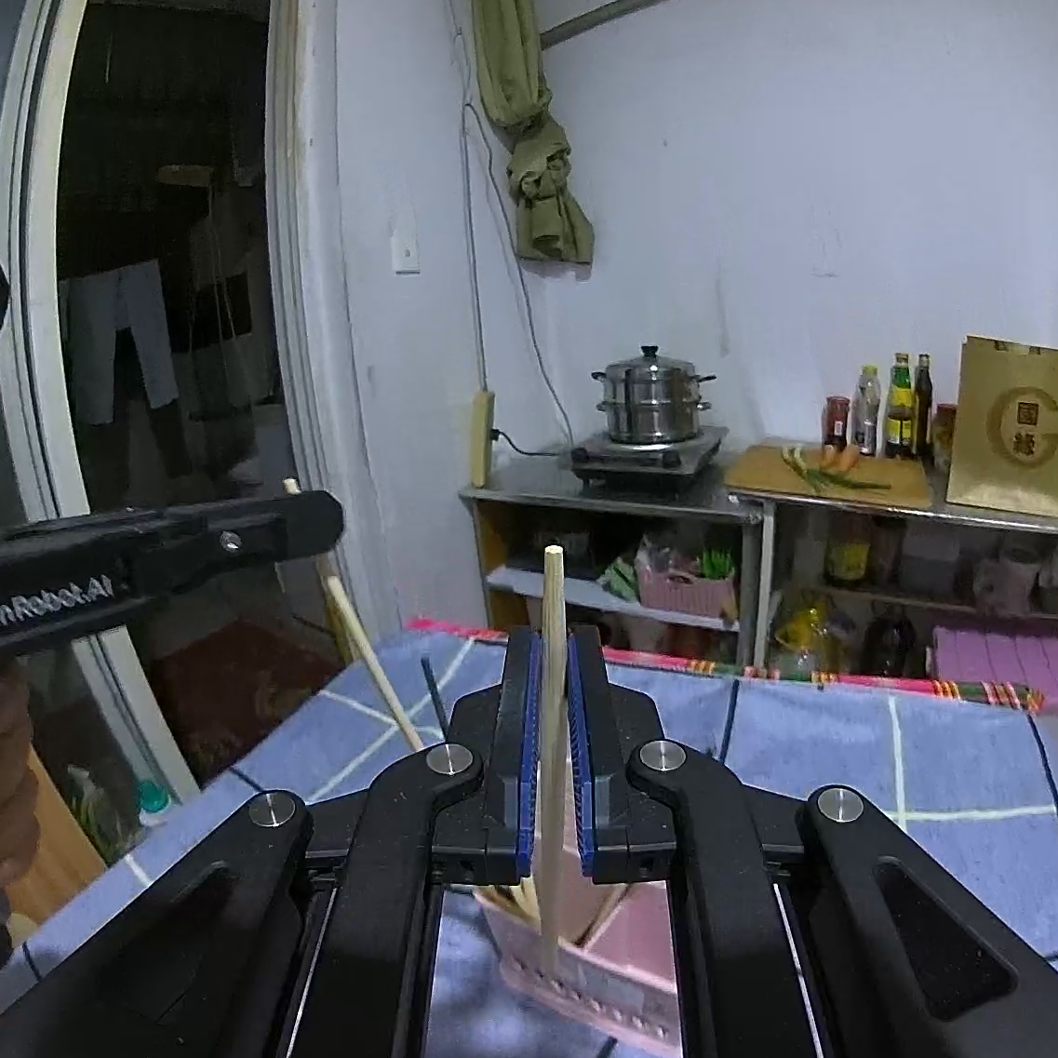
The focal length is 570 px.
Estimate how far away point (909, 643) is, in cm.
128.6
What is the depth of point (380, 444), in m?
1.21
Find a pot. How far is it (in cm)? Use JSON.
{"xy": [651, 403], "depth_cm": 130.3}
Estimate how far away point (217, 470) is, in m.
3.00
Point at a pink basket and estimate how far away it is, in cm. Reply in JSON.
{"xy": [682, 592], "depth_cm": 124.2}
